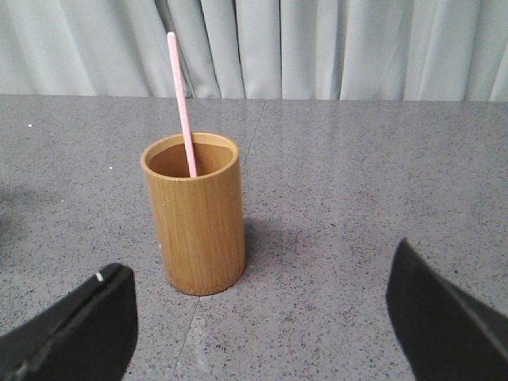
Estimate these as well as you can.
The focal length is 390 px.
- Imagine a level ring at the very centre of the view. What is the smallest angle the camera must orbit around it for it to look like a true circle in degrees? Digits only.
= 55
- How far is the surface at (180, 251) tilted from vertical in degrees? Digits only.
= 0
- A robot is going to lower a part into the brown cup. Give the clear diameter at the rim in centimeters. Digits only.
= 7.5
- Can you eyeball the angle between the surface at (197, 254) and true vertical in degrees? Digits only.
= 0
